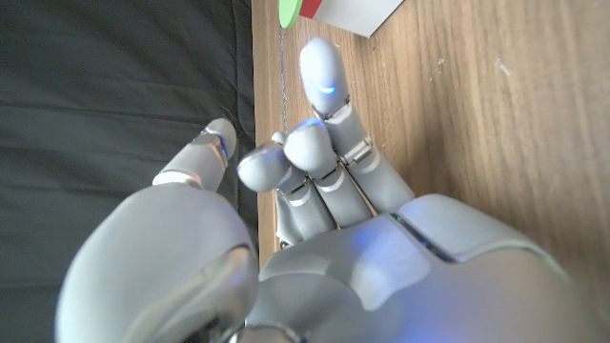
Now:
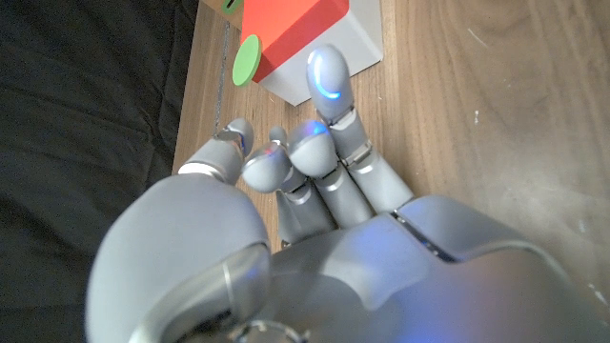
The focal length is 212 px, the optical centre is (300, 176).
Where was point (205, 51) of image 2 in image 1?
[263, 30]
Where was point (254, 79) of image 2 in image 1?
[304, 15]
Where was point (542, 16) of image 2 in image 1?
out of view
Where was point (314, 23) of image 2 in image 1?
out of view
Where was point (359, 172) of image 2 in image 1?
moved
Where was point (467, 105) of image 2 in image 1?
out of view
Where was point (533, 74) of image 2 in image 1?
out of view
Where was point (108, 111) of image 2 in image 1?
[199, 116]
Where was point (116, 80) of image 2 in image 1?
[200, 87]
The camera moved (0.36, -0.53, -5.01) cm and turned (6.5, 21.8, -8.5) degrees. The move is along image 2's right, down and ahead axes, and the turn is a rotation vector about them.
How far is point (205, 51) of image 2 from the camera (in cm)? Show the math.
Match in image 1: (263, 30)
Lens distortion: small, but non-square pixels can throw off triangulation
Depth by eye ≈ 57.1 cm
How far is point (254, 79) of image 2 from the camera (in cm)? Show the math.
Match in image 1: (304, 15)
Lens distortion: small, but non-square pixels can throw off triangulation
Depth by eye ≈ 21.5 cm
